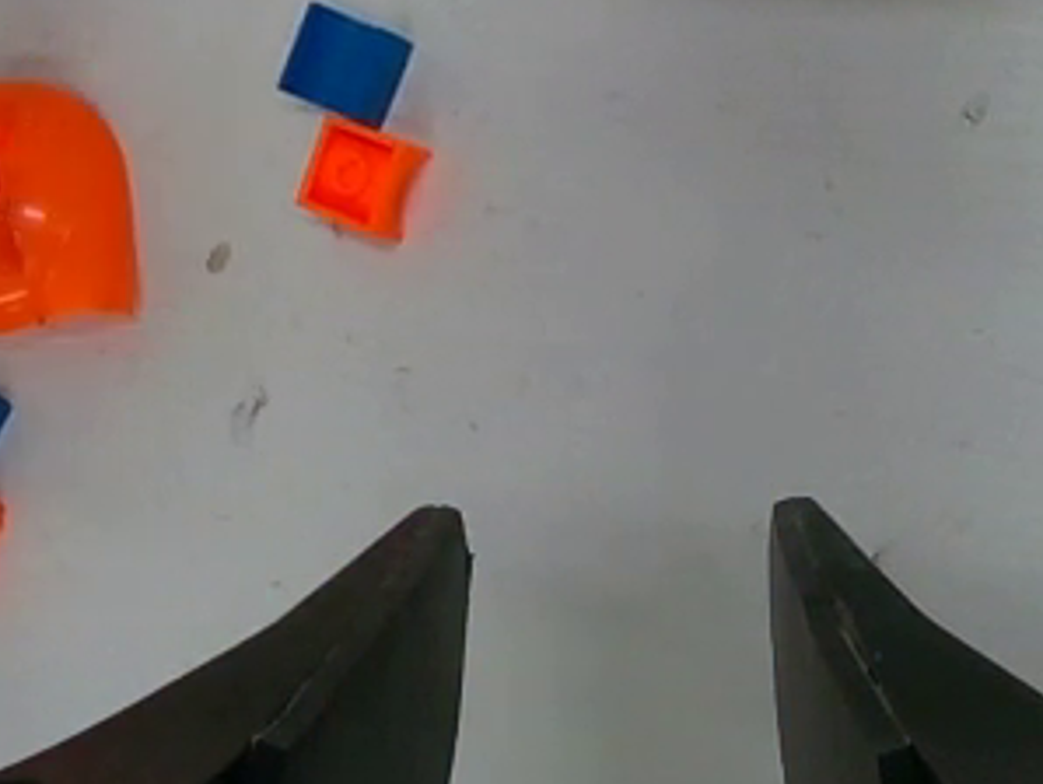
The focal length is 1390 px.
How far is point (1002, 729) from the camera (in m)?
0.08
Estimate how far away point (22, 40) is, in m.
0.26
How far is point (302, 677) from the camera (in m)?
0.10
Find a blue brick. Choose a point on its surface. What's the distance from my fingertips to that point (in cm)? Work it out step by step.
Where the fingertips would meet: at (616, 532), depth: about 14.9 cm
Blue brick: at (344, 64), depth: about 22.4 cm
Forward = object depth - fingertip depth = 22.4 - 14.9 = 7.5 cm
Right of the fingertips: about -4.7 cm
Down from the fingertips: about -6.6 cm
Straight-line distance = sqrt(forward^2 + right^2 + down^2) = sqrt(7.5^2 + (-4.7)^2 + (-6.6)^2) = 11.0 cm
